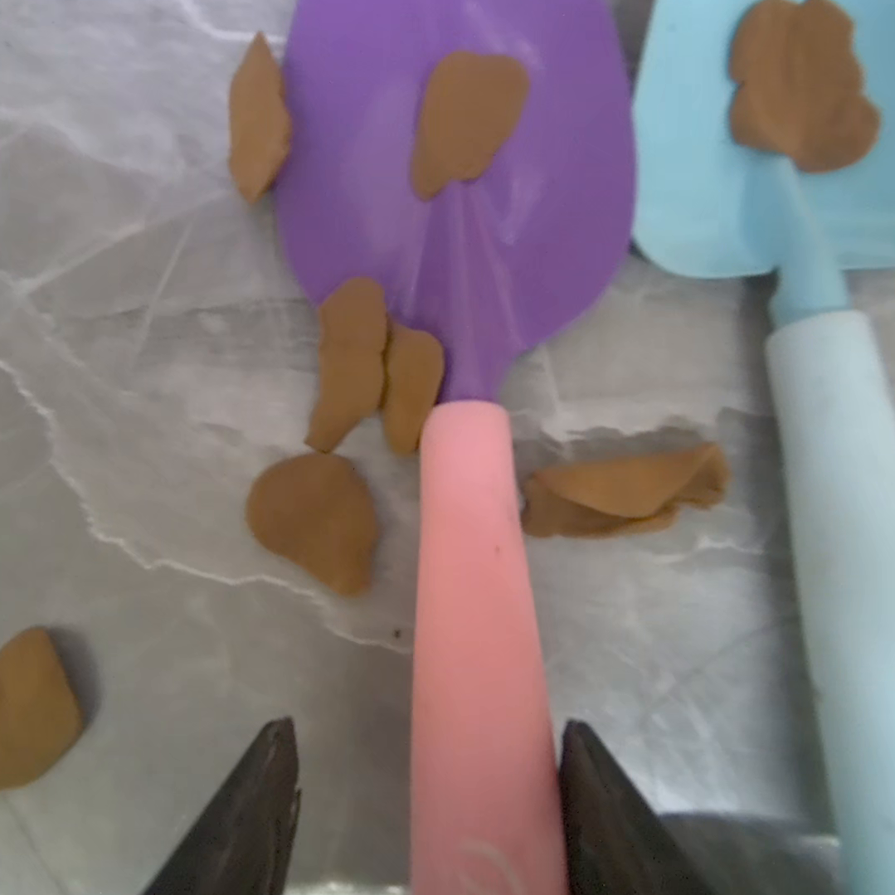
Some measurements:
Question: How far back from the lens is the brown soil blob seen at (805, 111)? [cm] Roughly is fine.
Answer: 12 centimeters

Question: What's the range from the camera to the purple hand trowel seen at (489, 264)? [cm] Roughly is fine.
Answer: 11 centimeters

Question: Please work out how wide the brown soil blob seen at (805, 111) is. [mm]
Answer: 26 millimeters

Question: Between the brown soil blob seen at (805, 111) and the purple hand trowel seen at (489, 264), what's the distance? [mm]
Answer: 73 millimeters

